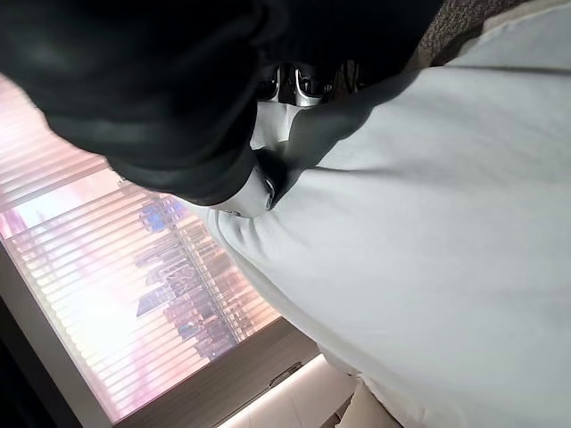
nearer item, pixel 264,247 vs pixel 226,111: pixel 226,111
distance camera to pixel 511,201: 0.092 metres
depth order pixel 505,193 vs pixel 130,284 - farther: pixel 130,284
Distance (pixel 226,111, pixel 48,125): 0.039 metres
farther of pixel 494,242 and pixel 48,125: pixel 494,242
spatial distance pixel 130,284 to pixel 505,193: 1.213 metres
